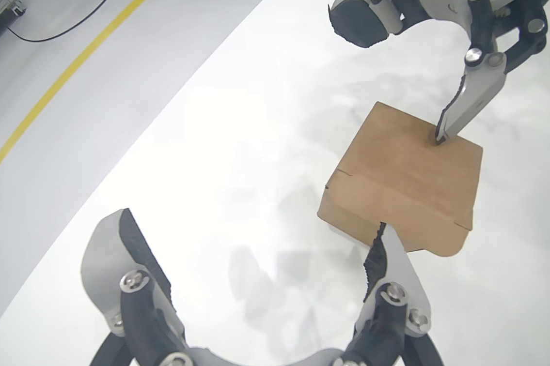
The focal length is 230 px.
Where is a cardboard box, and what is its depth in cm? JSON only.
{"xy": [392, 175], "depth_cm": 15.9}
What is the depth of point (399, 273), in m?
0.088
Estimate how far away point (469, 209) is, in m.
0.146
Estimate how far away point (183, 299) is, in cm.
24.2
